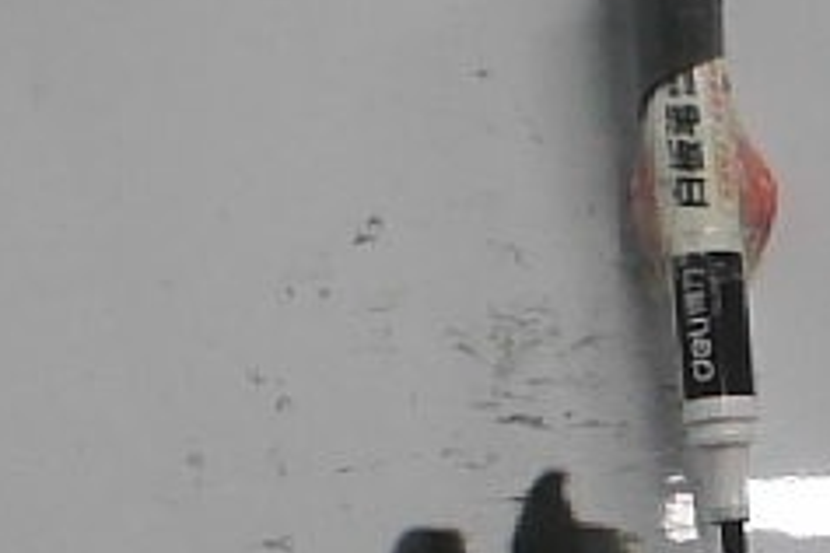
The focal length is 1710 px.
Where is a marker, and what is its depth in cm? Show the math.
Position in the image: (705, 197)
Opposite edges: (635, 216), (775, 207)
Size in pixels = sqrt((775 - 635)**2 + (216 - 207)**2) = 140 px
Physical size ~ 2.8 cm
Depth = focal length * physical size / size in pixels = 1710 * 2.8 / 140 = 34.2 cm
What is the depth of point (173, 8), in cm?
36.4
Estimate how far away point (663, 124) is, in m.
0.33
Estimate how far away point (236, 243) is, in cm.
35.4
